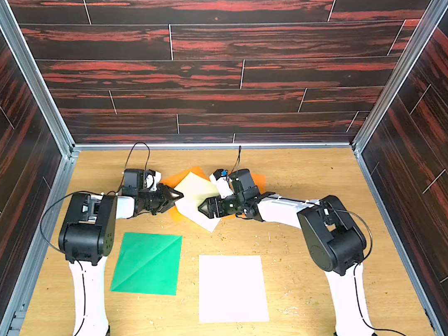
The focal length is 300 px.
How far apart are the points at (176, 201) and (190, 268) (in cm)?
22.6
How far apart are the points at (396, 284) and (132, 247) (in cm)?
79.9
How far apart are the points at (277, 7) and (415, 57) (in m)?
0.47
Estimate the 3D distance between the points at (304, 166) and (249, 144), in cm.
24.2
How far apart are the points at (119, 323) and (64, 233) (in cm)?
37.1
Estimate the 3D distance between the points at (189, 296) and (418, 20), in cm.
103.3
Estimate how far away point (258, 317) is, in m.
0.83
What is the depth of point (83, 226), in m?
0.60
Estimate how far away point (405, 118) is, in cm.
98.1
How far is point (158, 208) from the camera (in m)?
0.98
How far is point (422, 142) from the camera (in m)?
0.90
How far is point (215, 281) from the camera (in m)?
0.89
